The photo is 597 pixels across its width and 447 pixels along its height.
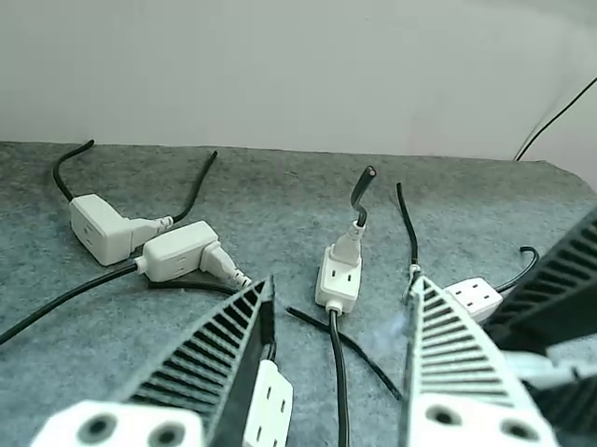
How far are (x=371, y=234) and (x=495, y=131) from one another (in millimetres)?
320

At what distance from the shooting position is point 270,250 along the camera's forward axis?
338mm

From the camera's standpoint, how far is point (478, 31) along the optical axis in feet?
1.565

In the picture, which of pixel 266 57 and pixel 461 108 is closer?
pixel 266 57

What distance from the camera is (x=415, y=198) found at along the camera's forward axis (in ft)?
1.535

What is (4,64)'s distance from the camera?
336 millimetres

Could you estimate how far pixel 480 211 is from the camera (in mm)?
482

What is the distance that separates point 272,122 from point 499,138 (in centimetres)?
34.6

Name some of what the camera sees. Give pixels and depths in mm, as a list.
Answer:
- plain pale wall [280,66]: 422 mm

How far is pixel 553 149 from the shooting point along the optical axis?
2.157 ft

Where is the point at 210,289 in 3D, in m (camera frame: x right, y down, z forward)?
(-0.060, 0.045, 0.287)

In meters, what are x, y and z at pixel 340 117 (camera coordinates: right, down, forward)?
(0.050, -0.122, 0.486)

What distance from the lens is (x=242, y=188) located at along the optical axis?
401 millimetres

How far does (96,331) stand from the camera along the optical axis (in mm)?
244

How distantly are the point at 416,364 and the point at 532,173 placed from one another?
0.625 m

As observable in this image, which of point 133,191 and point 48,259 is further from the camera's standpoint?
point 133,191

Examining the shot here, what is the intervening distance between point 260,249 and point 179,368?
249mm
